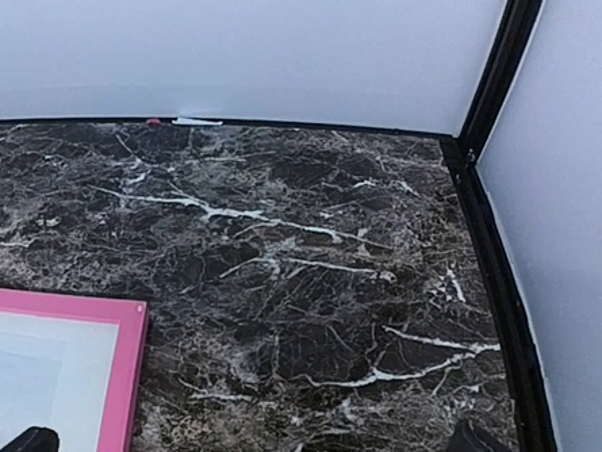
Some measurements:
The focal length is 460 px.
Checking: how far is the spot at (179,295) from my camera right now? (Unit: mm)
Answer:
About 403 mm from the camera.
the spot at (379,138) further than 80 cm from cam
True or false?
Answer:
False.
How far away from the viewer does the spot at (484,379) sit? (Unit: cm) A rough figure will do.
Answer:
The camera is 38 cm from the spot at (484,379).
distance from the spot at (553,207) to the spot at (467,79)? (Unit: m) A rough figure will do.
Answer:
I'd say 0.21 m.
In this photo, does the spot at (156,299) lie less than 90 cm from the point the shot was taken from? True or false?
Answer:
True.
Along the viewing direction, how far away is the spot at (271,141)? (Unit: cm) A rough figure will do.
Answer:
That's 55 cm.
